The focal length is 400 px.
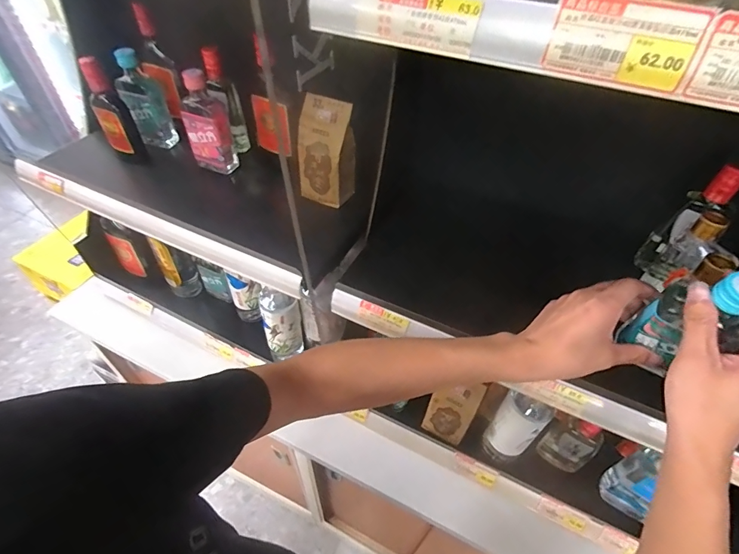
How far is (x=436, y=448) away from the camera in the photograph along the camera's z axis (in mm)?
669

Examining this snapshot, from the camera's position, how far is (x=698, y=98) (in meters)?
0.208

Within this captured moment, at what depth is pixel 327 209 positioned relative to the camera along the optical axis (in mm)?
618

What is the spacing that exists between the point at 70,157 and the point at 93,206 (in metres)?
0.168

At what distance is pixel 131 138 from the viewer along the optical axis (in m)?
0.639

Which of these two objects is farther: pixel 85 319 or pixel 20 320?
pixel 20 320

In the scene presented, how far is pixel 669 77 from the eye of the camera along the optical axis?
0.208m

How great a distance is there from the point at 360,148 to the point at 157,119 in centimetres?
34.1

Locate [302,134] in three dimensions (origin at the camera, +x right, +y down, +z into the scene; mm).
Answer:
(-92, -195, 548)

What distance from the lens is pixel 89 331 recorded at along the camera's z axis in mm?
911

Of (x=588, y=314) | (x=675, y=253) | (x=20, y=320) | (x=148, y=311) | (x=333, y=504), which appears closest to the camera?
(x=588, y=314)

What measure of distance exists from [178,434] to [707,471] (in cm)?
37.8

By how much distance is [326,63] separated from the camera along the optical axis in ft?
1.150

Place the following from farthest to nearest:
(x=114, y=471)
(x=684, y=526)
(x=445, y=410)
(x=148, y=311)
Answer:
(x=148, y=311)
(x=445, y=410)
(x=684, y=526)
(x=114, y=471)

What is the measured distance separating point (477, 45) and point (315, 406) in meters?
0.321

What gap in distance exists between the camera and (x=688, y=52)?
0.661 feet

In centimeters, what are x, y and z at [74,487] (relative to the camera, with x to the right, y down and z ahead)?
(-15.9, 11.4, 21.6)

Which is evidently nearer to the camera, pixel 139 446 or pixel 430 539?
pixel 139 446

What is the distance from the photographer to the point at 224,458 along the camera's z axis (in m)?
0.300

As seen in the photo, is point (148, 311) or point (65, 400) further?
point (148, 311)

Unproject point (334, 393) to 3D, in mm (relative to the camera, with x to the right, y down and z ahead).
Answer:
(-33, 111, 382)

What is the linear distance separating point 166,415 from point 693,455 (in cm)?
38.3

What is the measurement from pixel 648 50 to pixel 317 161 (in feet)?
1.349
